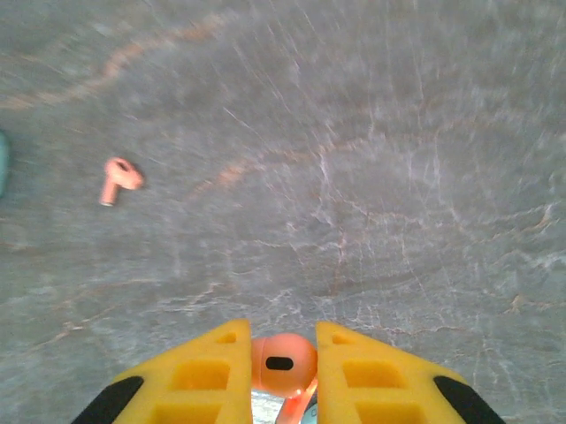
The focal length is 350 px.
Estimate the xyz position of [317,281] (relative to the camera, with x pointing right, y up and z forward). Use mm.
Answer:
(20, -46, 218)

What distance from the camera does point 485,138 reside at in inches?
8.29

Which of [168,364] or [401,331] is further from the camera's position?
[401,331]

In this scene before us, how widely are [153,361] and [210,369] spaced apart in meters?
0.01

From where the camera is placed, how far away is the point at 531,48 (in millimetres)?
209

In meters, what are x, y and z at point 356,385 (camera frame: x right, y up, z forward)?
(0.015, -0.037, 0.072)

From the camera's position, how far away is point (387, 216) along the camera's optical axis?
21.5 cm

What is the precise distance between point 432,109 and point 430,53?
3.6 cm

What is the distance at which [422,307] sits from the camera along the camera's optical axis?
8.31 inches

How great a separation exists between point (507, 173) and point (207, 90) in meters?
0.20

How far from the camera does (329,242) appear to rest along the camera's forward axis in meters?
0.22

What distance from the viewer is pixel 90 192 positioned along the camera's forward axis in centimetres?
23.6

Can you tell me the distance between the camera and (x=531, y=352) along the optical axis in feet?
0.67

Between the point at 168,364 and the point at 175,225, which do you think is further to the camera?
the point at 175,225

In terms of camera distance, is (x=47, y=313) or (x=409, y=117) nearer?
(x=409, y=117)

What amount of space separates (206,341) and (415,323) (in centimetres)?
17.0

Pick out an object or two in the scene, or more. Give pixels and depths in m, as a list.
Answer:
- table [397, 133]: 0.216 m

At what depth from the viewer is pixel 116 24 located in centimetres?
23.8
